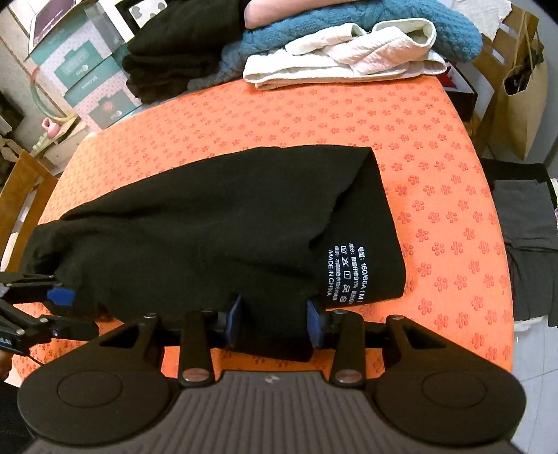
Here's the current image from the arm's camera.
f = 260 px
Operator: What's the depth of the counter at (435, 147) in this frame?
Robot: I'd estimate 21.8 centimetres.
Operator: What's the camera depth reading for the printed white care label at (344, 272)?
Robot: That's 16.3 centimetres.
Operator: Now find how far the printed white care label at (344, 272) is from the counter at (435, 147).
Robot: Approximately 17.8 centimetres.
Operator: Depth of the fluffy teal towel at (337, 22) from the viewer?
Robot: The camera is 24.6 centimetres from the fluffy teal towel at (337, 22).
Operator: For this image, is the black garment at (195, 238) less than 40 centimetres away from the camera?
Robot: yes
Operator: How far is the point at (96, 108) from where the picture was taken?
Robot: Maybe 44.4 centimetres.
